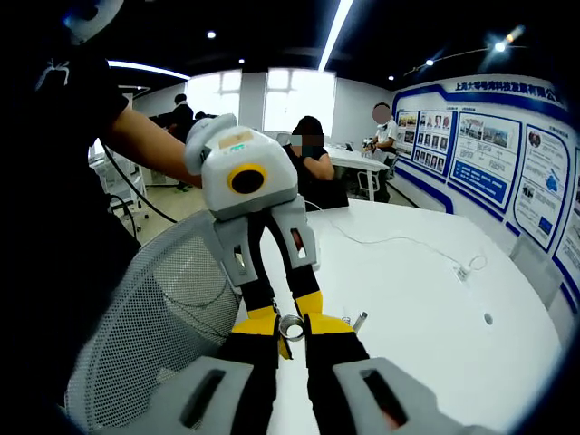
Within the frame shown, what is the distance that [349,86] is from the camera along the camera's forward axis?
3554 millimetres

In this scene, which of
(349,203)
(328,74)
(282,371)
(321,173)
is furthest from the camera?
(328,74)

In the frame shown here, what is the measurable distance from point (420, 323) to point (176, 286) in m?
0.441

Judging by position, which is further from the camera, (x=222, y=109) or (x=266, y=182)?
(x=222, y=109)

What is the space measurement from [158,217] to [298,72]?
14.022ft

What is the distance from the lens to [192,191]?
2.931 metres

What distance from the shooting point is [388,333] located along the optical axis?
0.267 meters

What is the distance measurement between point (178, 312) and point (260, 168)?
24.9 cm

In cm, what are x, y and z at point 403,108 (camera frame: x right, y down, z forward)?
(243.4, -255.9, 311.7)

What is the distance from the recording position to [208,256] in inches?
12.39

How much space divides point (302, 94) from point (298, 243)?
15.568 ft

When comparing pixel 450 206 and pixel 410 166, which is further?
pixel 410 166

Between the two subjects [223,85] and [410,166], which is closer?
[410,166]

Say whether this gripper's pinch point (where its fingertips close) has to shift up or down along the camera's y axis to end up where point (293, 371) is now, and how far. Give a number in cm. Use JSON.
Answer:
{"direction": "down", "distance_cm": 14.7}

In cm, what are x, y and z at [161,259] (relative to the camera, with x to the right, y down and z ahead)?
(-18.8, 5.0, 22.3)

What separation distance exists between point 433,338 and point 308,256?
1.093 ft

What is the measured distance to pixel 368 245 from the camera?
0.517 m

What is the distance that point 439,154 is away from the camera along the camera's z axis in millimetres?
2244

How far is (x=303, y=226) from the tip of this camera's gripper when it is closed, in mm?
68

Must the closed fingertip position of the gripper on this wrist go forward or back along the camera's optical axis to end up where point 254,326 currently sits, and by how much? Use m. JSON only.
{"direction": "back", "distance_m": 0.041}

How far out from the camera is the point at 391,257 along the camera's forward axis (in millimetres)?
470

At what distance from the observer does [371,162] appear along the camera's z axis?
80.13 inches

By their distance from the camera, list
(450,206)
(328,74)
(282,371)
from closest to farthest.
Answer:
(282,371)
(450,206)
(328,74)

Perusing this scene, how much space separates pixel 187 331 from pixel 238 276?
189 millimetres

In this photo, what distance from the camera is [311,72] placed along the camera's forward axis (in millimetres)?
3479

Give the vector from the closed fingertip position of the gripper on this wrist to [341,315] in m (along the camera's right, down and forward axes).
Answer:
(0.082, 0.103, 0.182)

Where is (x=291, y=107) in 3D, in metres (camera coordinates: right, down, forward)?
(-0.047, -2.772, 3.926)
